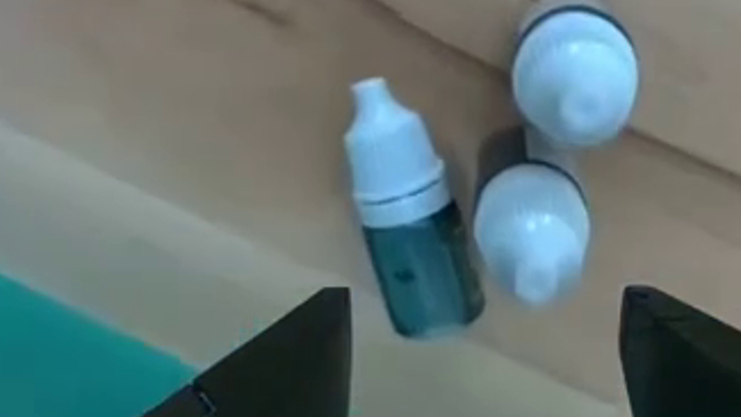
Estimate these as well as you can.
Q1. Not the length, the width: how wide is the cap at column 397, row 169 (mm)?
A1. 15mm

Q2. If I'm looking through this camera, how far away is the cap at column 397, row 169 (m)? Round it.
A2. 0.13m

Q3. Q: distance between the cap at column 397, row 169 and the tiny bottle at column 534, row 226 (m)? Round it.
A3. 0.03m

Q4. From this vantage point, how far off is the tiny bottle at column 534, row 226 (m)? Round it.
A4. 0.11m

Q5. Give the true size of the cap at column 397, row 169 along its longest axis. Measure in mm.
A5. 26mm

